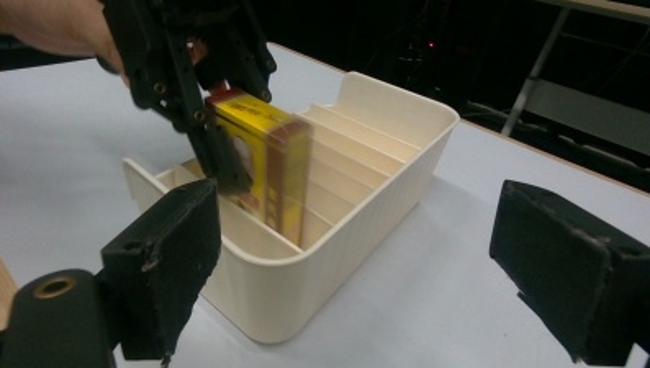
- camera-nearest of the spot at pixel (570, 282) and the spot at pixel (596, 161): the spot at pixel (570, 282)
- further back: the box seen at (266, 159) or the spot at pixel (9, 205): the spot at pixel (9, 205)
